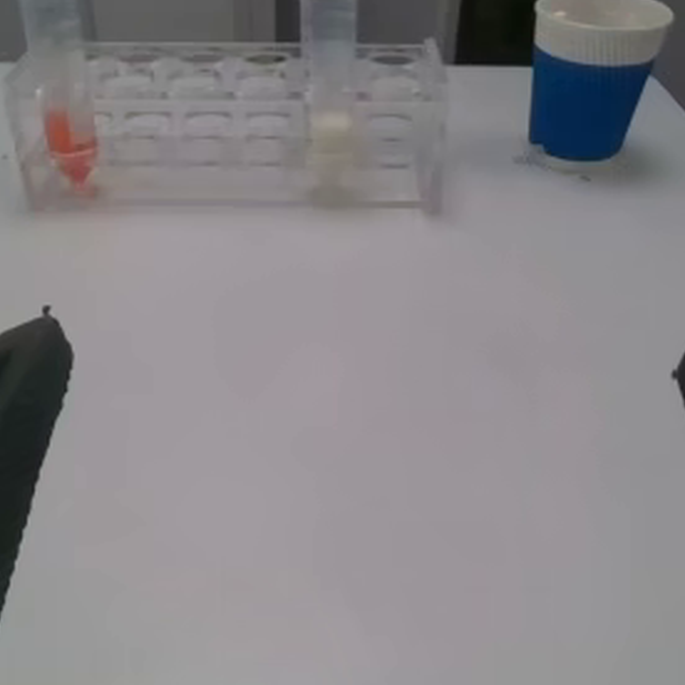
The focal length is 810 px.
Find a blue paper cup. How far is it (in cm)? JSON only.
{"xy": [601, 28], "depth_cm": 44.2}
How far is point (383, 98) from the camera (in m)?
0.447
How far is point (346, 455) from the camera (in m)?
0.316
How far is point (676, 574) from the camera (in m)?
0.274
